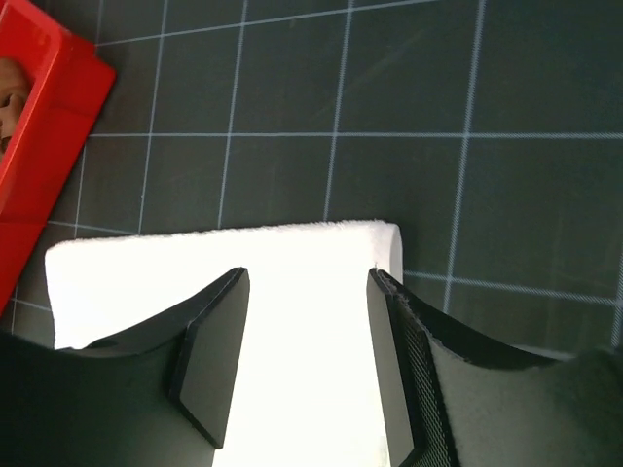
Operator: remaining gripper advance to the red tray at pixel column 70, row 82? Measure in centimeters. A rough figure will do.
Robot: 28 centimeters
Operator: Quick one: fingertip distance to the white towel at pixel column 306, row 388? Measure in centimeters. A rough figure will do.
Robot: 21 centimeters
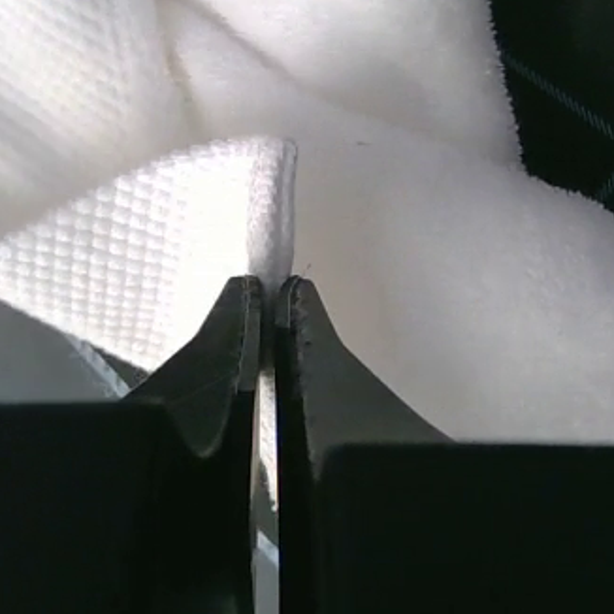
Operator: remaining gripper advance to the towel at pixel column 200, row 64? Measure in centimeters. A rough figure will do.
Robot: 7 centimeters
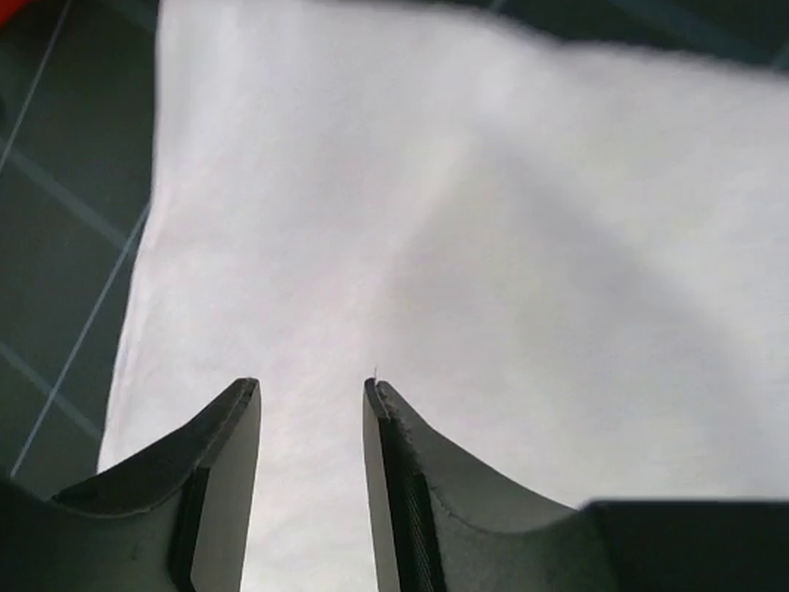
Operator: remaining gripper advance to the cloth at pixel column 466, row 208? Measure in centimeters. A rough figure will do.
Robot: 11 centimeters
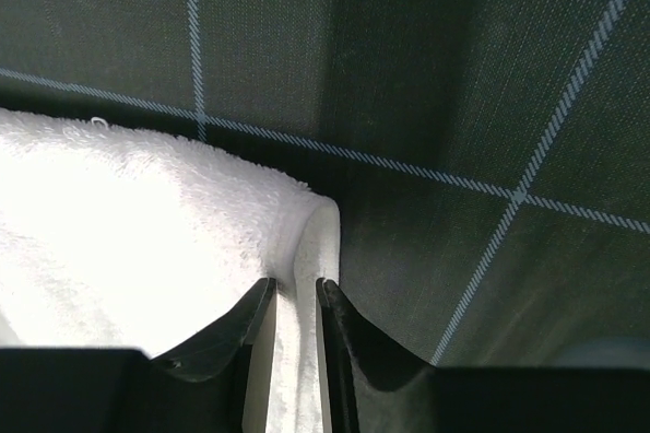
Operator: remaining gripper advance to the towel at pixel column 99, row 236? Measure in centimeters. A rough figure will do.
Robot: 3 centimeters
